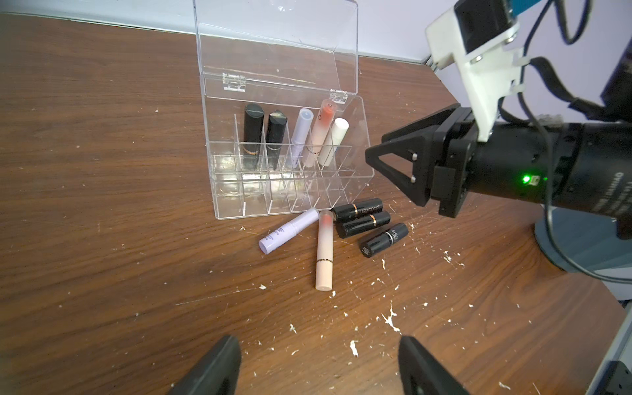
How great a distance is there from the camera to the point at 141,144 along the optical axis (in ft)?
0.87

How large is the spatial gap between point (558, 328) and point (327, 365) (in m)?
0.40

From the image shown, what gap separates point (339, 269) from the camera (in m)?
0.27

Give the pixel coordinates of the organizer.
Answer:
(290, 201)

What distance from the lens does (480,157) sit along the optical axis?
175 millimetres

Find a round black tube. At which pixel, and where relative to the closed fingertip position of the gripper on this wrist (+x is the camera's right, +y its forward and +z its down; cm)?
[252, 133], offset (-7.3, 16.1, -13.7)

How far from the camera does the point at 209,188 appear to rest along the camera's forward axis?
267 millimetres

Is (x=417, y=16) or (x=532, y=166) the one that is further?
(x=417, y=16)

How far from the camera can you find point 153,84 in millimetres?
312

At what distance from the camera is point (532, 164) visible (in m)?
0.16

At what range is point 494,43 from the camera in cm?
14.3

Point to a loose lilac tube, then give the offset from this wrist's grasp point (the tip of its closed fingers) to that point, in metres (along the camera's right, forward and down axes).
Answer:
(289, 230), offset (-0.031, 0.161, -0.032)

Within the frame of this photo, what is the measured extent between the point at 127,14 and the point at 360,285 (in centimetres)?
53.8

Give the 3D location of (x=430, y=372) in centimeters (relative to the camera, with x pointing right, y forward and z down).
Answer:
(3.6, 7.0, 4.6)

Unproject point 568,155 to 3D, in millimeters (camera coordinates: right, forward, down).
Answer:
(166, 146, -37)

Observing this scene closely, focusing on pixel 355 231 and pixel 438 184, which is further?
pixel 355 231

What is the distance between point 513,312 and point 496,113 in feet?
1.04

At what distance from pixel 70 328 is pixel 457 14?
0.36 m

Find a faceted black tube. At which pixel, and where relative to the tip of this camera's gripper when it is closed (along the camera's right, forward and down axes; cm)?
(276,137), offset (-4.6, 16.6, -13.5)

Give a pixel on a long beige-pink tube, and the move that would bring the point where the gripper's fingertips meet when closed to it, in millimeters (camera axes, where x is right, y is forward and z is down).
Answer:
(324, 252), offset (10, 162, -8)

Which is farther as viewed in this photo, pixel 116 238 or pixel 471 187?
pixel 116 238

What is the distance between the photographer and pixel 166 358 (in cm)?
18.5

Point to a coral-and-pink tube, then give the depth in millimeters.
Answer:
[319,133], 297 millimeters
